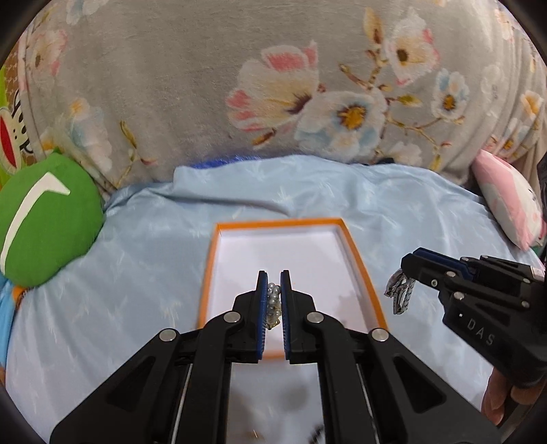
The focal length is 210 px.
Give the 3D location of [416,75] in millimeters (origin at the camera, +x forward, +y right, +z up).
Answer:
(304, 323, 329)

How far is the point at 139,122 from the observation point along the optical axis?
0.321 m

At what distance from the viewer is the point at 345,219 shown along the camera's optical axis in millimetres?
371

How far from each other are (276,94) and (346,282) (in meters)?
0.345

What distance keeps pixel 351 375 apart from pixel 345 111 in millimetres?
452

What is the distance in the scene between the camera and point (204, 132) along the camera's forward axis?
0.383 meters

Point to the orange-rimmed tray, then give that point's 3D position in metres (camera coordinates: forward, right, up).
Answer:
(356, 253), at (0.289, 0.120, -0.046)

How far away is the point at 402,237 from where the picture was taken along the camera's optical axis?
1.093 feet

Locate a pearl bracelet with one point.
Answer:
(274, 302)

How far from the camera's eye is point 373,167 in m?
0.482

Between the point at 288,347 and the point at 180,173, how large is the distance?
400mm

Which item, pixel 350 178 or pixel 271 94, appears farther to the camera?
pixel 350 178

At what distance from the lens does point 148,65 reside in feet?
0.800

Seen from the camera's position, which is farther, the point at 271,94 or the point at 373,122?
the point at 373,122

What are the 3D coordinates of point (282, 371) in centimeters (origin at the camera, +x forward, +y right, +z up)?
(18.4, 1.0, -16.1)

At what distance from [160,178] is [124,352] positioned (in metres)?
0.370

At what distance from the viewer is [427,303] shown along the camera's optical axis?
231 mm

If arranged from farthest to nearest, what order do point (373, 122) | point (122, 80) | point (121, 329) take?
point (373, 122) → point (122, 80) → point (121, 329)

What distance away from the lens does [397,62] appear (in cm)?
28.5
